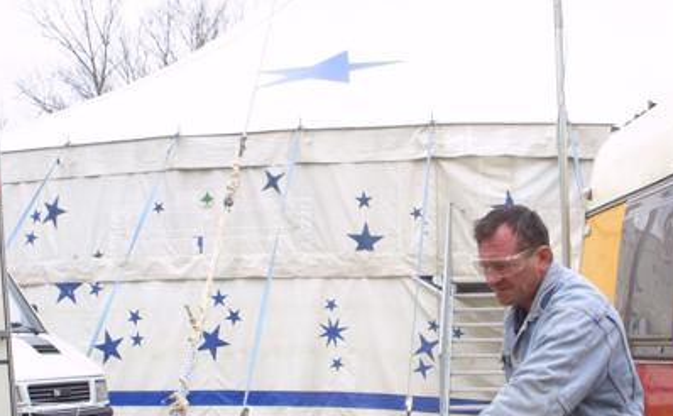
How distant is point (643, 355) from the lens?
17.8ft

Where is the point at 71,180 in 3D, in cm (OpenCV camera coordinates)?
(-293, -31, 1310)

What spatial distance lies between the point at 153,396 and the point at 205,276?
4.47 ft

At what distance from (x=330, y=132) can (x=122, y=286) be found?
2.79 m

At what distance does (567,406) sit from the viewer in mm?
3153

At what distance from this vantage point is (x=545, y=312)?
3.36 meters

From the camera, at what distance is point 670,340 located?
16.3 ft

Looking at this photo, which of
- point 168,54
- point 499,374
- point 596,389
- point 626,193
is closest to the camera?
point 596,389

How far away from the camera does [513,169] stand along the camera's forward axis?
1176 cm

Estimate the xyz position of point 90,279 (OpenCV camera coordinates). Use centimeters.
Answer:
(-265, 78, 1279)

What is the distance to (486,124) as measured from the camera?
11.7 m

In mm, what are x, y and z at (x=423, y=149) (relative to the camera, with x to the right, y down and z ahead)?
(886, -594, 11803)

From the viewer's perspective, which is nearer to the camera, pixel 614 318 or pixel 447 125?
pixel 614 318

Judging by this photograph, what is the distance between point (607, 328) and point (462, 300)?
863cm

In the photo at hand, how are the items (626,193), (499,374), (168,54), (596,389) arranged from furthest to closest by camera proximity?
(168,54) → (499,374) → (626,193) → (596,389)

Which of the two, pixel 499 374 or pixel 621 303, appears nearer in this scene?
pixel 621 303

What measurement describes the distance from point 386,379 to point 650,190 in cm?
631

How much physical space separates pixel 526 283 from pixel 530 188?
847 centimetres

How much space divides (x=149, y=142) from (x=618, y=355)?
9.75 metres

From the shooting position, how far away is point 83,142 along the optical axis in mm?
13056

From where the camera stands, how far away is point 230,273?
40.0 ft

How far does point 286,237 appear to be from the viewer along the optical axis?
1207 cm

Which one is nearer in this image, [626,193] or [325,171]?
[626,193]
